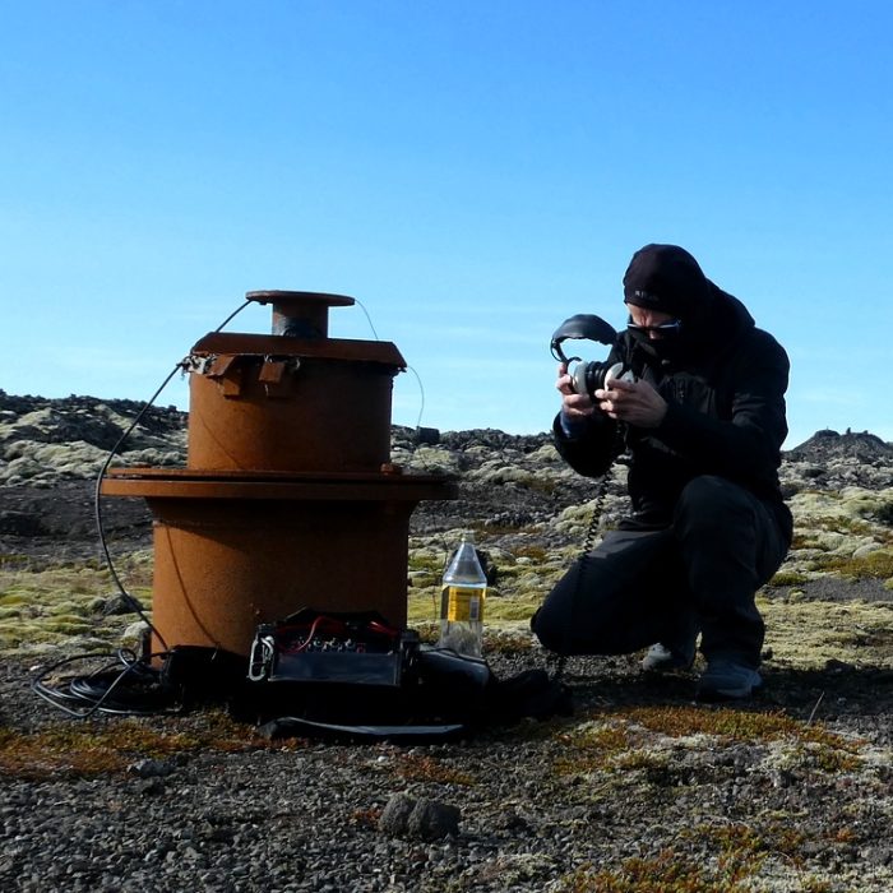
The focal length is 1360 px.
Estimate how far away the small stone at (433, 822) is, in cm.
371.7
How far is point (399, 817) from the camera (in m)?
3.781
